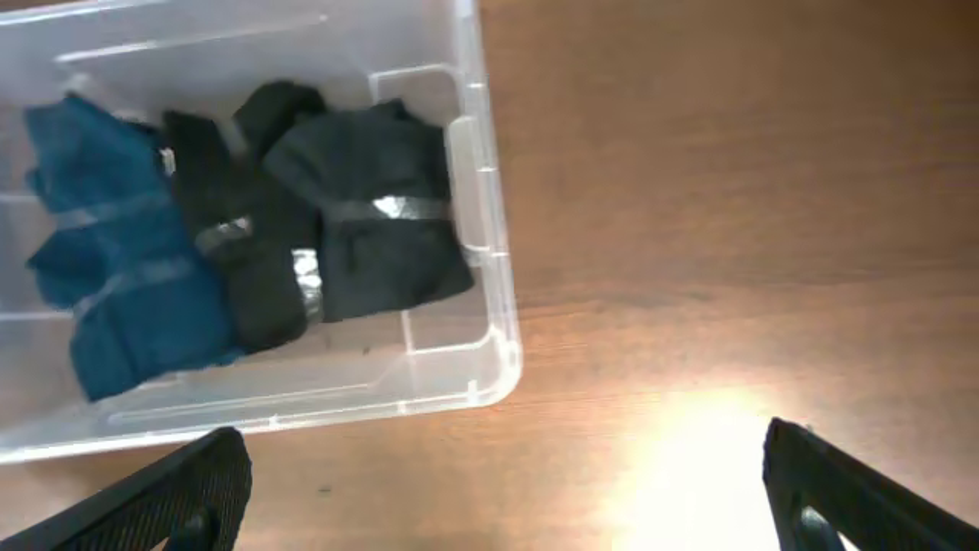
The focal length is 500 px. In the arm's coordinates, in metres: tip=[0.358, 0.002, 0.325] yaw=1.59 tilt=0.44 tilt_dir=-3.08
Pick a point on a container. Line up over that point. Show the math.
Container: at (178, 54)
Spot straight below the gripper: (494, 334)
Error right in the picture ≈ -0.235 m
Error up in the picture ≈ 0.200 m
Picture right, in the arm's axes = (cos(yaw), sin(yaw)) = (cos(1.59), sin(1.59)) = (-0.019, 1.000)
Picture up, in the arm's axes = (-sin(yaw), cos(yaw)) = (-1.000, -0.019)
Move = error right × picture right + error up × picture up = -0.235 × (-0.019, 1.000) + 0.200 × (-1.000, -0.019) = (-0.196, -0.239) m
Target = tip + move = (0.358, 0.002) + (-0.196, -0.239) = (0.162, -0.237) m
Distance to move = √((-0.196)² + (-0.239)²) = 0.309 m
Lined up already (within 0.02 m)? 0.309 ≥ 0.02, so no
